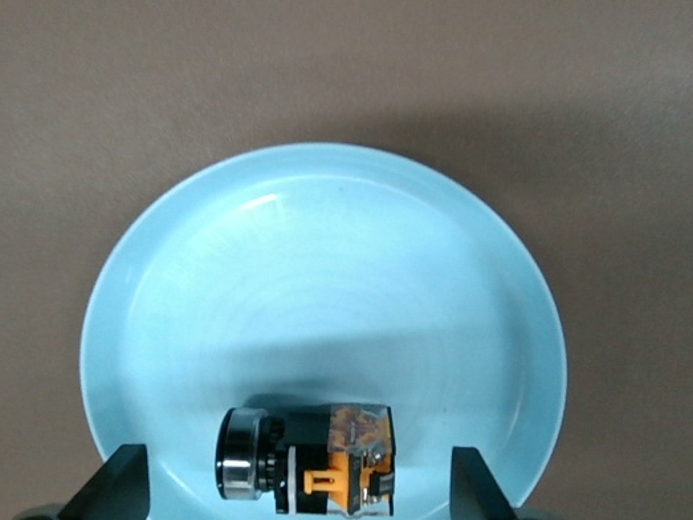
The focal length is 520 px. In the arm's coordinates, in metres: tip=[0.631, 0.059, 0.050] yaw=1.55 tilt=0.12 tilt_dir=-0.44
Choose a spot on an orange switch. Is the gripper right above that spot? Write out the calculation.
Orange switch: at (308, 463)
Where the gripper would land: (306, 436)
Offset right in the image ≈ 0.001 m
Offset up in the image ≈ -0.007 m
Image right, in the arm's axes = (cos(yaw), sin(yaw)) = (cos(1.55), sin(1.55)) = (0.021, 1.000)
Image up, in the arm's axes = (-sin(yaw), cos(yaw)) = (-1.000, 0.021)
Move = offset right × image right + offset up × image up = 0.001 × (0.021, 1.000) + (-0.007) × (-1.000, 0.021) = (0.007, 0.001) m
New position = tip + move = (0.631, 0.059) + (0.007, 0.001) = (0.638, 0.060) m
Distance to move = √(0.007² + 0.001²) = 0.007 m
Lined up (within 0.02 m)? 0.007 < 0.02, so yes
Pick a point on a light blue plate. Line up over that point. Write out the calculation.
Light blue plate: at (316, 261)
Where the gripper would land: (306, 436)
Offset right in the image ≈ 0.004 m
Offset up in the image ≈ 0.062 m
Image right, in the arm's axes = (cos(yaw), sin(yaw)) = (cos(1.55), sin(1.55)) = (0.021, 1.000)
Image up, in the arm's axes = (-sin(yaw), cos(yaw)) = (-1.000, 0.021)
Move = offset right × image right + offset up × image up = 0.004 × (0.021, 1.000) + 0.062 × (-1.000, 0.021) = (-0.062, 0.005) m
New position = tip + move = (0.631, 0.059) + (-0.062, 0.005) = (0.569, 0.064) m
Distance to move = √((-0.062)² + 0.005²) = 0.062 m
Lined up to begin with (within 0.02 m)? 0.062 ≥ 0.02, so no
